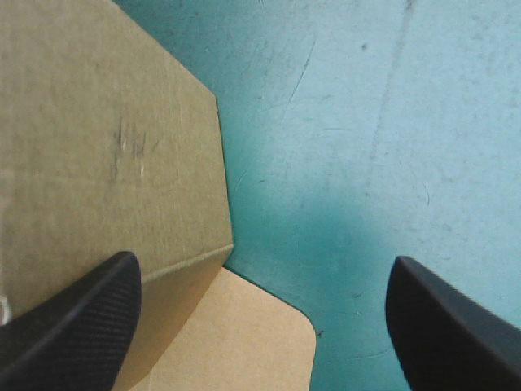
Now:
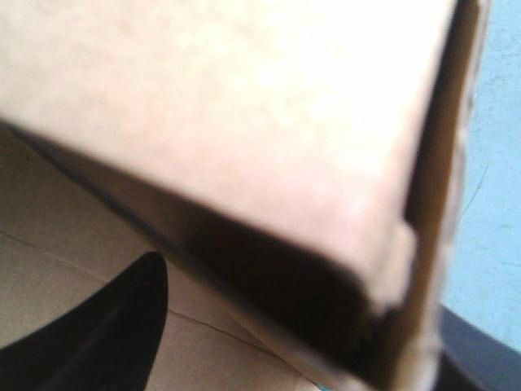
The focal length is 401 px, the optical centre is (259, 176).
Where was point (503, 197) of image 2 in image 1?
[327, 69]
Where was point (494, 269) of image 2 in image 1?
[317, 136]
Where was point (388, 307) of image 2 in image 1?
on the gripper
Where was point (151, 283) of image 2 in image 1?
on the gripper
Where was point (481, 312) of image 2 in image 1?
[306, 173]
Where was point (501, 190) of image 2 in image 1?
[325, 62]
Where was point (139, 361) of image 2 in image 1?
on the gripper
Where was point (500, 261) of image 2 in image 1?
[322, 129]
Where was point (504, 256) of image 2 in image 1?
[325, 123]
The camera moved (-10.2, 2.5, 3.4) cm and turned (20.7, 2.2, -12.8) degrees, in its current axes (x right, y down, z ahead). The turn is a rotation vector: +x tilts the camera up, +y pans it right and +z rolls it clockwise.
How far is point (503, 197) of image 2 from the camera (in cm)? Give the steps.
Same point in image 1: (327, 69)
Lens distortion: small
With the camera's turn undone = (327, 69) rotated by (-20.7, -2.2, 12.8) degrees = (315, 231)
Disparity in x = 315 - 503 = -188 px
Pixels from centre = 315 - 259 = 56 px
Depth = (focal length * move right - pixels from centre * move ahead) / disparity = (401 * (-10.2) - 56 * 3.4) / (-188) = (-4090.2 - 190.4) / (-188) = -4280.6 / (-188) = 22.8 cm
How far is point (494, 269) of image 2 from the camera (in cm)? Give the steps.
Same point in image 1: (317, 136)
Lens distortion: small
With the camera's turn undone = (317, 136) rotated by (-20.7, -2.2, 12.8) degrees = (294, 295)
Disparity in x = 294 - 494 = -200 px
Pixels from centre = 294 - 259 = 35 px
Depth = (focal length * move right - pixels from centre * move ahead) / disparity = (401 * (-10.2) - 35 * 3.4) / (-200) = (-4090.2 - 119) / (-200) = -4209.2 / (-200) = 21.0 cm
